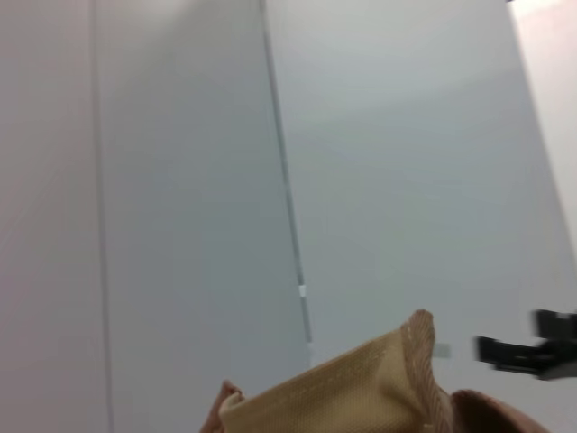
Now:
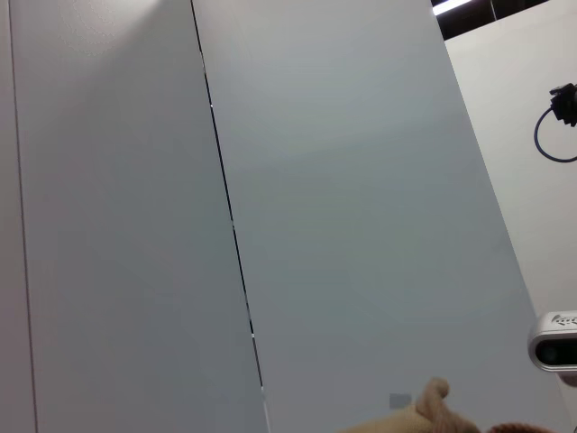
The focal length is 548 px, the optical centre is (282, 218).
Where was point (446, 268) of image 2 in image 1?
[492, 225]
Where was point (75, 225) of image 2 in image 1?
[141, 173]
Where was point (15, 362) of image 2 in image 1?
[91, 290]
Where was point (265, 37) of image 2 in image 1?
out of view
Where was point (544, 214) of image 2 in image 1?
out of view
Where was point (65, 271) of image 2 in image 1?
[132, 214]
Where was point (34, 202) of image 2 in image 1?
[106, 152]
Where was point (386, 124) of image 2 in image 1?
[438, 81]
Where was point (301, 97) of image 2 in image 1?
[354, 55]
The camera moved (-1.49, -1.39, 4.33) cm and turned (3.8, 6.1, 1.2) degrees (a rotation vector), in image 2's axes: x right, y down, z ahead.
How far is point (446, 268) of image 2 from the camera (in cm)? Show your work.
In image 1: (492, 225)
Lens distortion: small
Corrected for the turn = (492, 225) rotated by (-3.8, -6.1, -1.2) degrees = (428, 257)
Shift in x = 428 − 446 = -18 px
Pixels from centre = 428 − 282 = 146 px
Depth = (focal length × move right − pixels from centre × move ahead) / shift = (548 × (-1.49) − 146 × 4.33) / (-18) = (-816.52 − 632.18) / (-18) = -1448.7 / (-18) = 80.5 cm
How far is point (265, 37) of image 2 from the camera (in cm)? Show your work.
In image 1: out of view, so can't triangulate
Depth ≈ 97.2 cm
